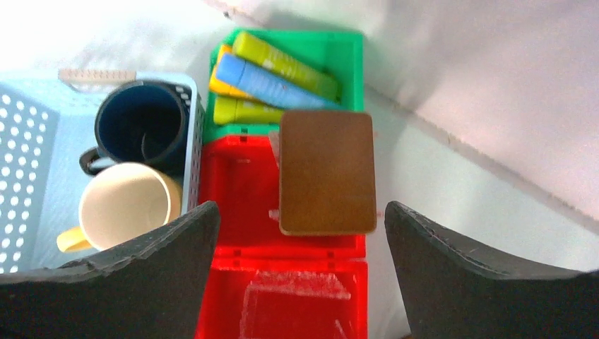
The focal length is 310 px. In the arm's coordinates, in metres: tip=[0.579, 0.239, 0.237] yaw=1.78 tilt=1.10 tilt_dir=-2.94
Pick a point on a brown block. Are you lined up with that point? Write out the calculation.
Brown block: at (327, 203)
Spot straight below the gripper: (300, 211)
Gap right in the image ~ 0.016 m
Gap up in the image ~ 0.005 m
Image right, in the arm's axes = (cos(yaw), sin(yaw)) = (cos(1.78), sin(1.78)) = (-0.208, 0.978)
Image up, in the arm's axes = (-sin(yaw), cos(yaw)) = (-0.978, -0.208)
Move = gap right * image right + gap up * image up = 0.016 * (-0.208, 0.978) + 0.005 * (-0.978, -0.208) = (-0.008, 0.015) m
New position = tip + move = (0.579, 0.239) + (-0.008, 0.015) = (0.571, 0.254) m
Distance to move = sqrt((-0.008)**2 + 0.015**2) = 0.017 m
Lined up (within 0.02 m)? 0.017 < 0.02, so yes
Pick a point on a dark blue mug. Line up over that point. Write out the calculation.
Dark blue mug: at (142, 118)
Spot straight below the gripper: (300, 211)
Gap right in the image ~ -0.177 m
Gap up in the image ~ 0.116 m
Image right, in the arm's axes = (cos(yaw), sin(yaw)) = (cos(1.78), sin(1.78)) = (-0.208, 0.978)
Image up, in the arm's axes = (-sin(yaw), cos(yaw)) = (-0.978, -0.208)
Move = gap right * image right + gap up * image up = -0.177 * (-0.208, 0.978) + 0.116 * (-0.978, -0.208) = (-0.077, -0.197) m
New position = tip + move = (0.579, 0.239) + (-0.077, -0.197) = (0.502, 0.042) m
Distance to move = sqrt((-0.077)**2 + (-0.197)**2) = 0.212 m
Lined up before moving (within 0.02 m)? 0.212 >= 0.02, so no
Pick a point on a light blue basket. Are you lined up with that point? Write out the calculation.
Light blue basket: at (51, 100)
Spot straight below the gripper: (300, 211)
Gap right in the image ~ -0.293 m
Gap up in the image ~ 0.143 m
Image right, in the arm's axes = (cos(yaw), sin(yaw)) = (cos(1.78), sin(1.78)) = (-0.208, 0.978)
Image up, in the arm's axes = (-sin(yaw), cos(yaw)) = (-0.978, -0.208)
Move = gap right * image right + gap up * image up = -0.293 * (-0.208, 0.978) + 0.143 * (-0.978, -0.208) = (-0.079, -0.316) m
New position = tip + move = (0.579, 0.239) + (-0.079, -0.316) = (0.500, -0.077) m
Distance to move = sqrt((-0.079)**2 + (-0.316)**2) = 0.326 m
Lined up (within 0.02 m)? 0.326 >= 0.02, so no
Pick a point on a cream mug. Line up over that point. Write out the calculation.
Cream mug: at (130, 203)
Spot straight below the gripper: (300, 211)
Gap right in the image ~ -0.166 m
Gap up in the image ~ 0.018 m
Image right, in the arm's axes = (cos(yaw), sin(yaw)) = (cos(1.78), sin(1.78)) = (-0.208, 0.978)
Image up, in the arm's axes = (-sin(yaw), cos(yaw)) = (-0.978, -0.208)
Move = gap right * image right + gap up * image up = -0.166 * (-0.208, 0.978) + 0.018 * (-0.978, -0.208) = (0.017, -0.166) m
New position = tip + move = (0.579, 0.239) + (0.017, -0.166) = (0.596, 0.073) m
Distance to move = sqrt(0.017**2 + (-0.166)**2) = 0.167 m
Lined up before moving (within 0.02 m)? 0.167 >= 0.02, so no
